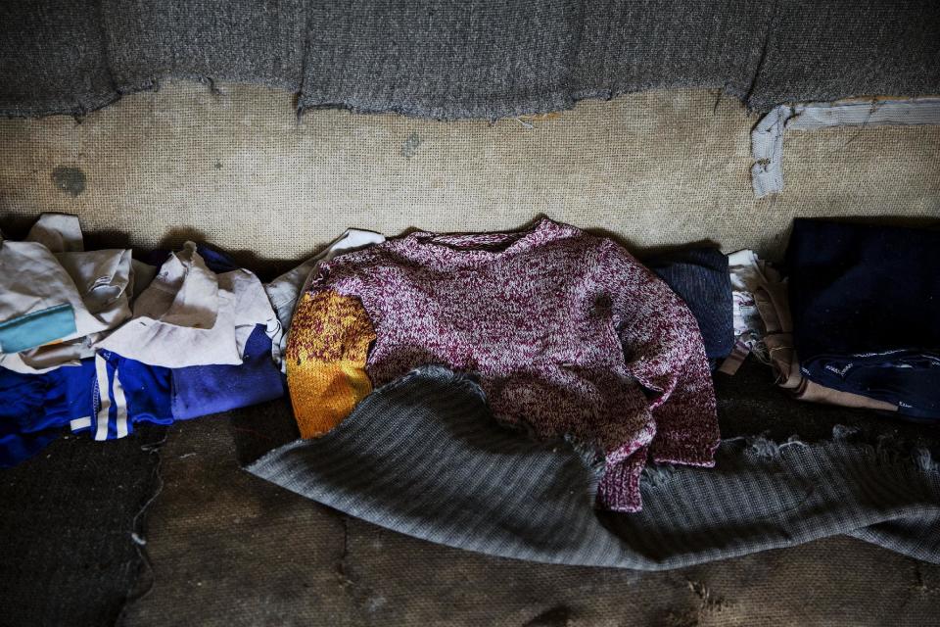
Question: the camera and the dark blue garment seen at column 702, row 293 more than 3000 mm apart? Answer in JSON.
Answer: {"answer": false}

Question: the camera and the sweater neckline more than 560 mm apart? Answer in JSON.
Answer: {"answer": true}

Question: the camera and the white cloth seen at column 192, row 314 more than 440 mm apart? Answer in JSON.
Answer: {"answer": true}

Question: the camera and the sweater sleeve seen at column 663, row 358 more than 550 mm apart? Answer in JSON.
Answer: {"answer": true}

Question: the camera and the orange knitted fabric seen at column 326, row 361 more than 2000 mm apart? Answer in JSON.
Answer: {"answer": false}

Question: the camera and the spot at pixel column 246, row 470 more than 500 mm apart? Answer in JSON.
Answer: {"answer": true}

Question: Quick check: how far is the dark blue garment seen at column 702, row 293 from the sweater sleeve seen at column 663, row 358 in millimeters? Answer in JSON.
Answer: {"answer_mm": 135}

